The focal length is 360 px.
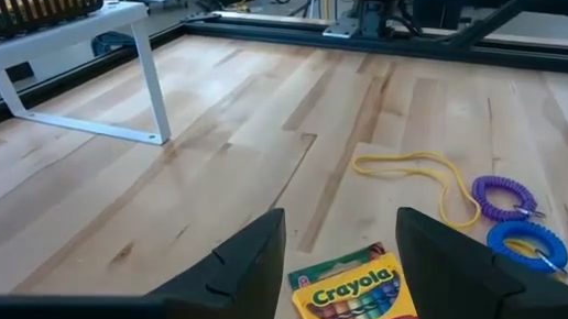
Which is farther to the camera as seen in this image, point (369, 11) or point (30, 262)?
point (369, 11)

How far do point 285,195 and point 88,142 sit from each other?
226mm

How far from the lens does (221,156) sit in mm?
353

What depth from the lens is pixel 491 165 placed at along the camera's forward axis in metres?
0.320

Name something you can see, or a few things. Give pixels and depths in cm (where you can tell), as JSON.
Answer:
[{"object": "purple coil", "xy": [504, 195], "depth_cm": 28.4}, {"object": "yellow-and-green crayon box", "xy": [357, 304], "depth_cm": 20.6}, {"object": "yellow rubber band", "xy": [417, 169]}]

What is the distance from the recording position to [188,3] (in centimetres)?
484.3

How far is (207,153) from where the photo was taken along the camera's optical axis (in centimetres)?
36.0

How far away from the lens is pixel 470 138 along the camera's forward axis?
36.0cm

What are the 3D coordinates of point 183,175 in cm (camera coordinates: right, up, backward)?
(-9.0, -1.4, -33.0)

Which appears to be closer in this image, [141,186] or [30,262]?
[30,262]

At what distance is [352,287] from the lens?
0.216 metres

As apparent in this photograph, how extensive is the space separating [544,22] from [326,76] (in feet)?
1.837

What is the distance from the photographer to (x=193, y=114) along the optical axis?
428mm

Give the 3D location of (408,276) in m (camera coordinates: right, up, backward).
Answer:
(0.034, -0.031, -0.093)

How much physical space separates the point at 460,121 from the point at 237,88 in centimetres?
28.3

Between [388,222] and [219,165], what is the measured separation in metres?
0.163

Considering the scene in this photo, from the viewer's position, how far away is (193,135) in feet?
1.270

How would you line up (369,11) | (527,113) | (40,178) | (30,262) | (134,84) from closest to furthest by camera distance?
1. (30,262)
2. (40,178)
3. (527,113)
4. (134,84)
5. (369,11)
